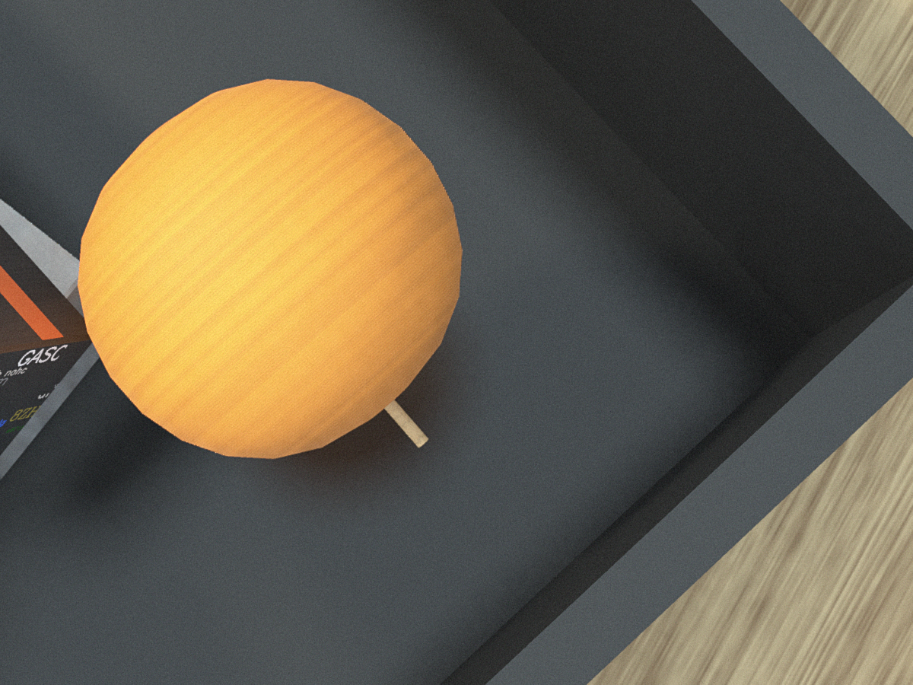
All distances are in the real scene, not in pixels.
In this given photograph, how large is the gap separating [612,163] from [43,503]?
0.536 ft

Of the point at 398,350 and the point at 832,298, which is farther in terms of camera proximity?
the point at 832,298

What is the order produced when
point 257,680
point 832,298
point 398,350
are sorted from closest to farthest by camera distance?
point 398,350
point 832,298
point 257,680

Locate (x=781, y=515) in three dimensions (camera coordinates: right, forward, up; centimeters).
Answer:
(8.0, 42.7, -4.3)

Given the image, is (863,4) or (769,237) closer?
(769,237)

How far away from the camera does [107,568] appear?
423mm

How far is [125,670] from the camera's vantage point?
420mm

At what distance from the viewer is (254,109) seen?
0.304m

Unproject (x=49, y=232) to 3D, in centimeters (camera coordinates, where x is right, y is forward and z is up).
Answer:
(-10.1, 43.3, 2.7)

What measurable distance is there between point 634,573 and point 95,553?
167 millimetres

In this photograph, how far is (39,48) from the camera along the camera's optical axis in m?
0.439

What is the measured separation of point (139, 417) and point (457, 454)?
79 millimetres

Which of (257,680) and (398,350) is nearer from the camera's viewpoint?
(398,350)

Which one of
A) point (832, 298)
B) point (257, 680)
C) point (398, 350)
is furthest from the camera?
point (257, 680)

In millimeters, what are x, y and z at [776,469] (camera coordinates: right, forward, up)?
(57, 309, -23)

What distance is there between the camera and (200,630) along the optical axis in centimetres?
42.1

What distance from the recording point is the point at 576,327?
430mm

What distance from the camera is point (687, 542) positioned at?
308 mm

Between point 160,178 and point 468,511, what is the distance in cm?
15.3

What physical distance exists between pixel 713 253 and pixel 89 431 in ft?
0.525

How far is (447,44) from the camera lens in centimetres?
43.9

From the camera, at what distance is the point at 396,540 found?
424 millimetres

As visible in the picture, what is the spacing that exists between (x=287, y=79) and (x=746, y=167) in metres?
0.128
